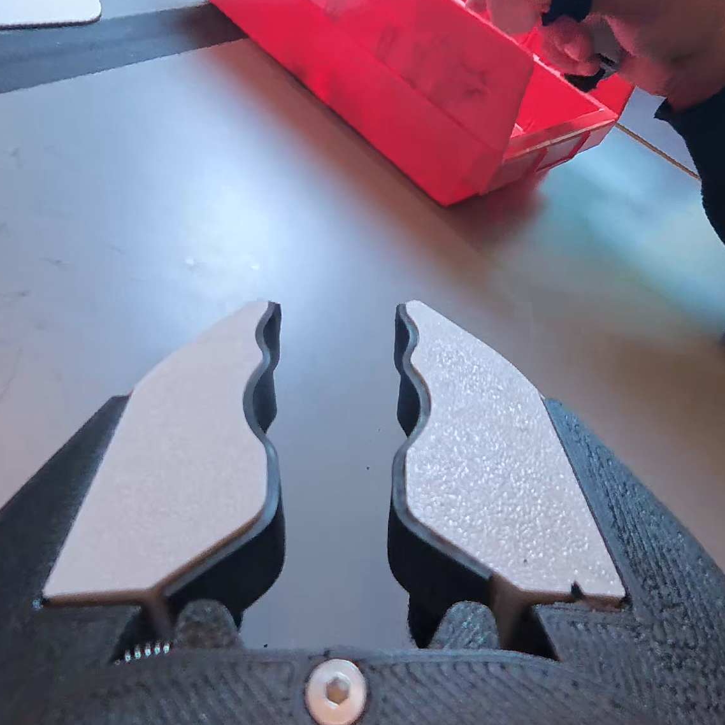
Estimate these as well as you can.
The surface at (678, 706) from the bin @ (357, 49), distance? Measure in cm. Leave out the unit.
35.3
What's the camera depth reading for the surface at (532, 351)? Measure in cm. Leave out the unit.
28.8
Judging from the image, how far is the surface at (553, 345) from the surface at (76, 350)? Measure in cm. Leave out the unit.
24.3
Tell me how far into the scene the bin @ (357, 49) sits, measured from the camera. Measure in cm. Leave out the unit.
31.6
